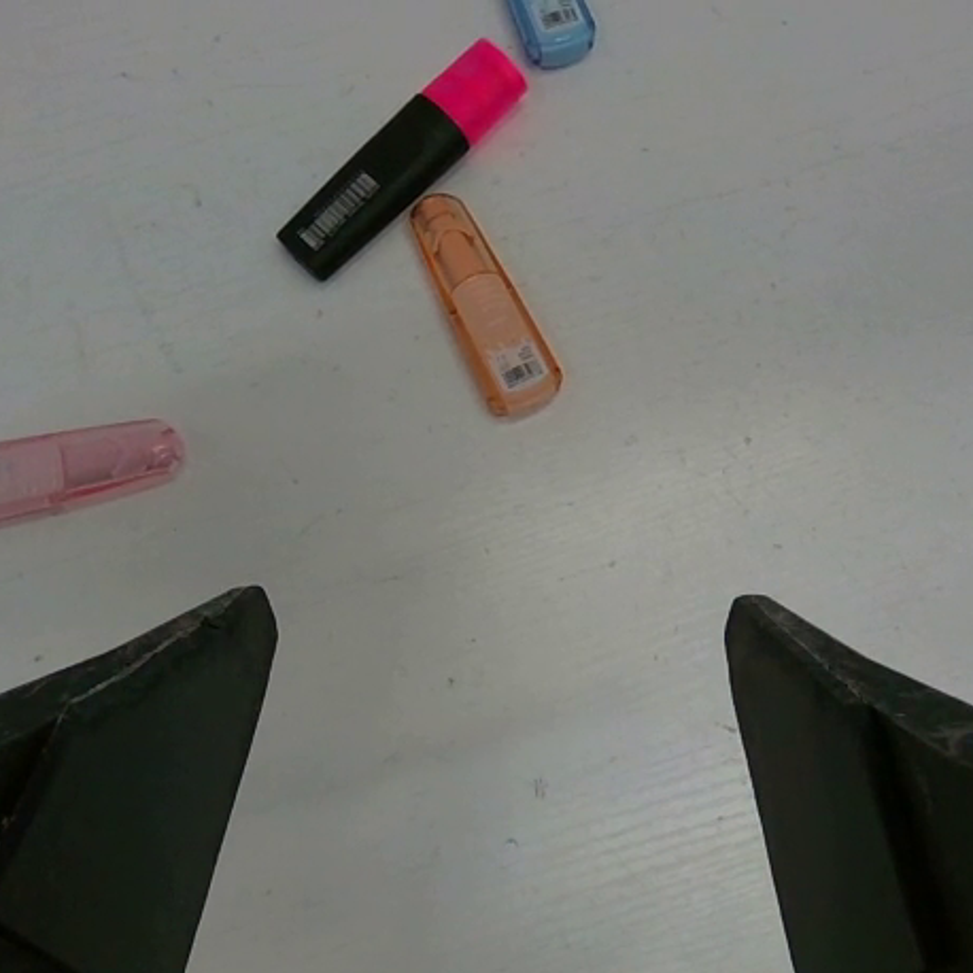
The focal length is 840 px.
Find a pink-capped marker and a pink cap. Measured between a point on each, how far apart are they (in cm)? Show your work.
Pink-capped marker: pixel (1, 483), depth ≈ 27.3 cm
Pink cap: pixel (483, 86), depth ≈ 29.6 cm
Difference in the image plane ≈ 21.3 cm
Depth difference = 29.6 - 27.3 = 2.3 cm
Straight-line distance = √(difference in the image plane² + depth difference²) = √(21.3² + 2.3²) = 21.4 cm
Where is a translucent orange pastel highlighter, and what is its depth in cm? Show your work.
Pixel: (515, 370)
Edges: (451, 318), (512, 288)
Apparent size = √((512 - 451)² + (318 - 288)²) = 68 px
Physical size ≈ 2.3 cm
Depth = focal length × physical size / apparent size = 840 × 2.3 / 68 = 28.4 cm
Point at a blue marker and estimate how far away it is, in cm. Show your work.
Pixel: (553, 47)
Edges: (521, 33), (593, 33)
Apparent size = 593 - 521 = 72 px
Physical size ≈ 2.7 cm
Depth = focal length × physical size / apparent size = 840 × 2.7 / 72 = 31.5 cm
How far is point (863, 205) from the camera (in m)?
0.308
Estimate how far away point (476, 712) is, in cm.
27.7
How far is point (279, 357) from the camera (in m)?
0.295
